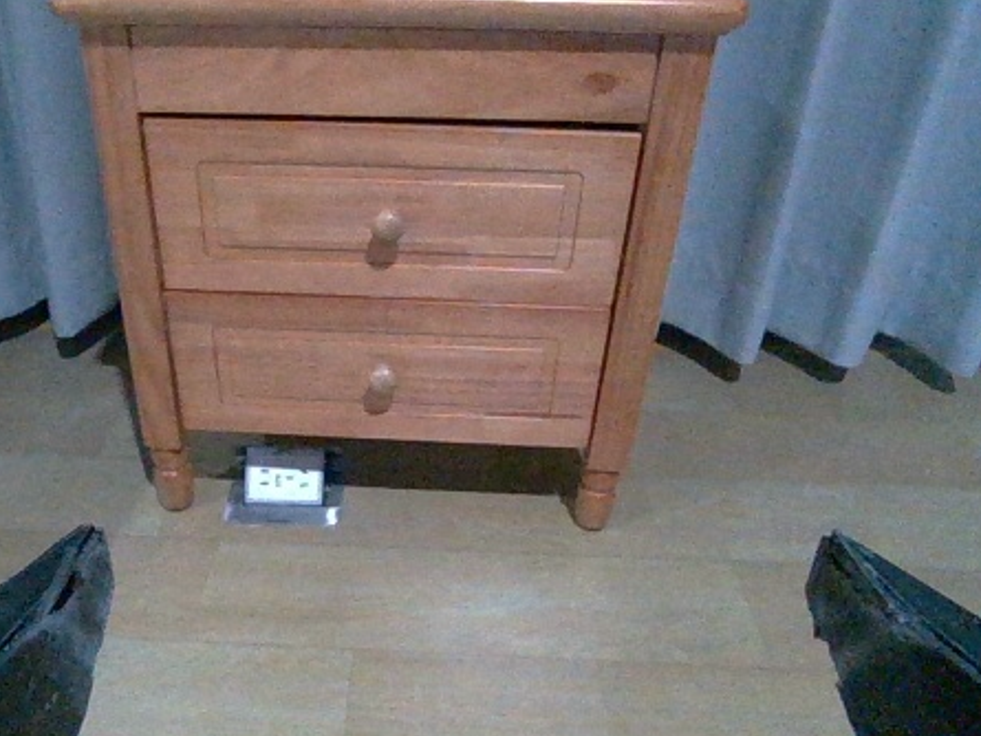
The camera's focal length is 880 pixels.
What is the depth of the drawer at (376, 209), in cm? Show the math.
Actual span ~ 35.0 cm
Opposite edges: (154, 201), (625, 219)
Apparent span = sqrt((625 - 154)**2 + (219 - 201)**2) = 471 px
Depth = focal length * actual span / apparent span = 880 * 35.0 / 471 = 65.4 cm
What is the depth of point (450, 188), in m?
0.640
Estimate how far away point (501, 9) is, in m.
0.551
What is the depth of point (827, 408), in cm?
104.5
